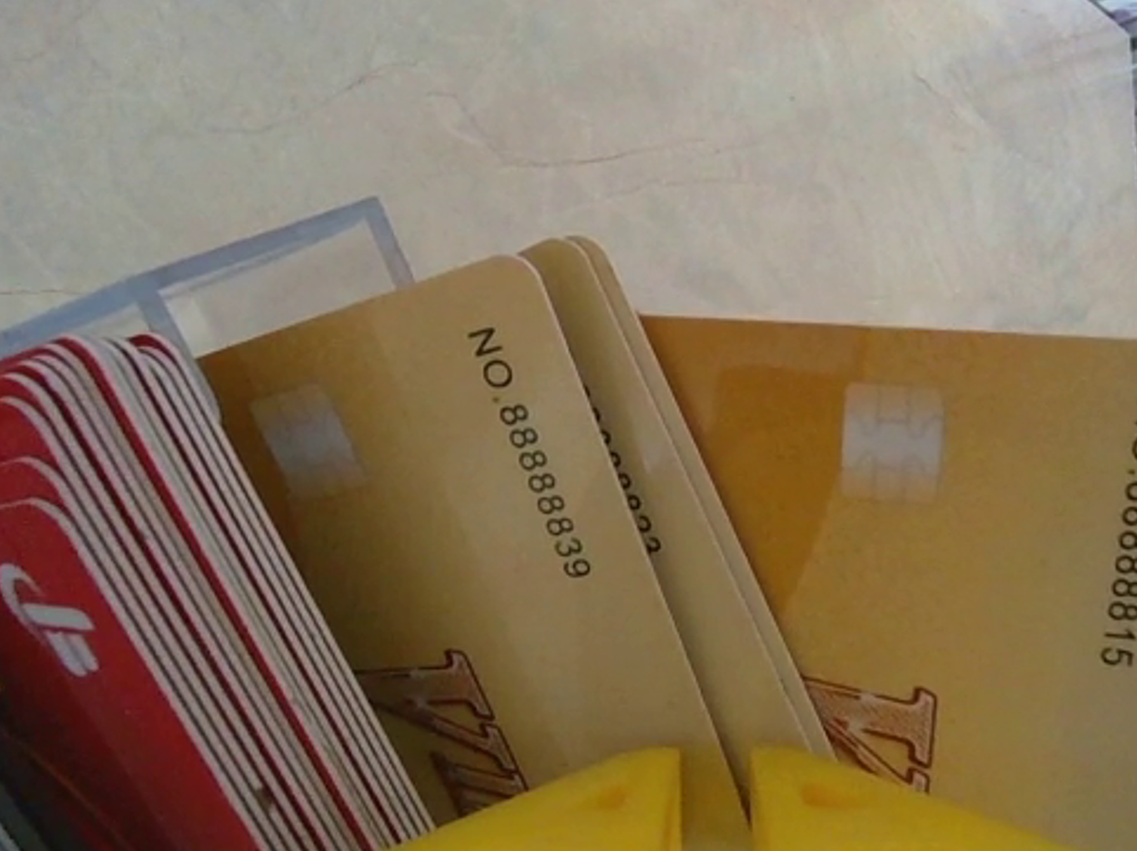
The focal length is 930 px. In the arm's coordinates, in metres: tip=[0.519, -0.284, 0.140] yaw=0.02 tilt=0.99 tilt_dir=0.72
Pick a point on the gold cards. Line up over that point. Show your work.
Gold cards: at (956, 562)
Spot straight below the gripper: (713, 796)
Gap right in the picture ~ 0.004 m
Gap up in the picture ~ 0.023 m
Picture right, in the arm's axes = (cos(yaw), sin(yaw)) = (cos(0.02), sin(0.02)) = (1.000, 0.020)
Picture up, in the arm's axes = (-sin(yaw), cos(yaw)) = (-0.020, 1.000)
Move = gap right * picture right + gap up * picture up = 0.004 * (1.000, 0.020) + 0.023 * (-0.020, 1.000) = (0.004, 0.023) m
Target = tip + move = (0.519, -0.284) + (0.004, 0.023) = (0.523, -0.261) m
Distance to move = sqrt(0.004**2 + 0.023**2) = 0.023 m
Lined up before moving (within 0.02 m)? 0.023 >= 0.02, so no
